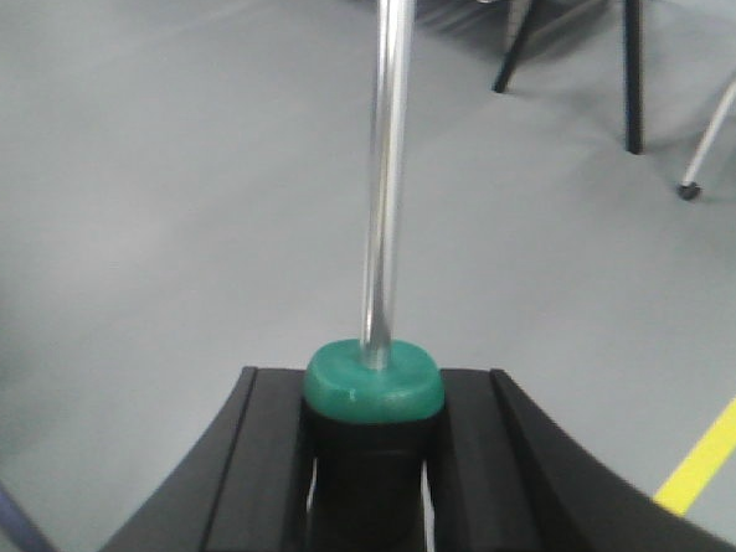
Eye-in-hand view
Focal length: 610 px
Question: From this vantage point, how far off is point (159,278)?
(1) 1.70m
(2) 1.03m
(3) 2.82m
Answer: (1) 1.70m

Question: For this photo, is point (279,108) or point (328,473) closer to the camera?
(1) point (328,473)
(2) point (279,108)
Answer: (1) point (328,473)

Question: Point (180,514) or point (511,144): which one is farther away from the camera?
(1) point (511,144)
(2) point (180,514)
Answer: (1) point (511,144)

Question: Is point (590,135) or is point (605,408) the farther one from the camera?
(1) point (605,408)
(2) point (590,135)
Answer: (2) point (590,135)

Question: So how far is point (590,135) from point (180,514)?
(1) 3.26m
(2) 2.14m
Answer: (2) 2.14m

